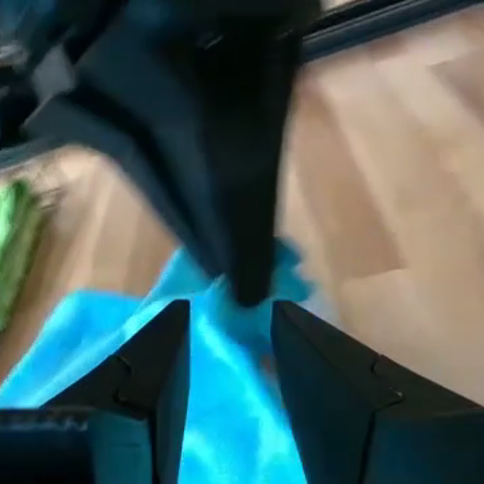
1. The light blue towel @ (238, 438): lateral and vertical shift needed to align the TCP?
9 mm to the right, 99 mm down
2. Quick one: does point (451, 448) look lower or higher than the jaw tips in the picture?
lower
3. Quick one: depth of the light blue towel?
204 mm
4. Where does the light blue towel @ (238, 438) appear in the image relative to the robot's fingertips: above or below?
below
